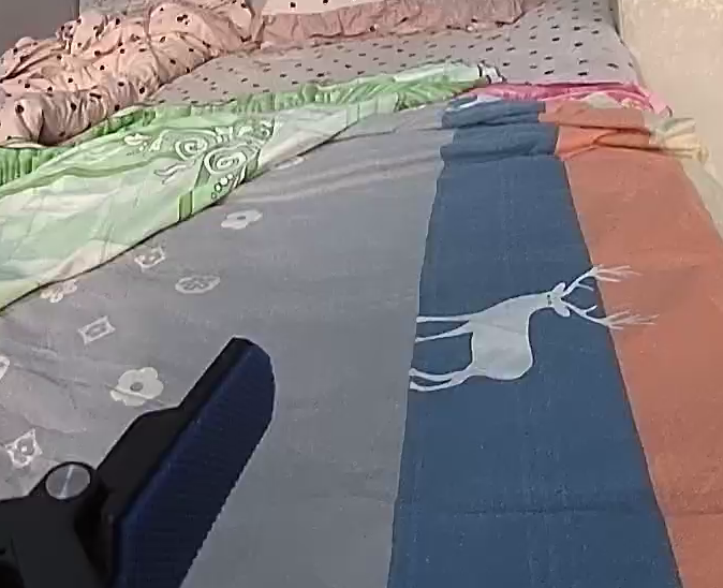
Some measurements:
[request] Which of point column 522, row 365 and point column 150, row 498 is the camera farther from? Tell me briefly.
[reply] Probably point column 522, row 365.
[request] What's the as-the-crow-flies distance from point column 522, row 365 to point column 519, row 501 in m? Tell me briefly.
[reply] Around 0.106 meters, point to point.
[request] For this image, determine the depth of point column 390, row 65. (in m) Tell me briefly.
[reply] It's roughly 1.395 meters from the lens.
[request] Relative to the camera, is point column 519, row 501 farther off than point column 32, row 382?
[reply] nope
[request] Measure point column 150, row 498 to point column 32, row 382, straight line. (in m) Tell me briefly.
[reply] It's about 0.521 meters.
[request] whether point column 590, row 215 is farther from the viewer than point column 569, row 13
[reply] nope
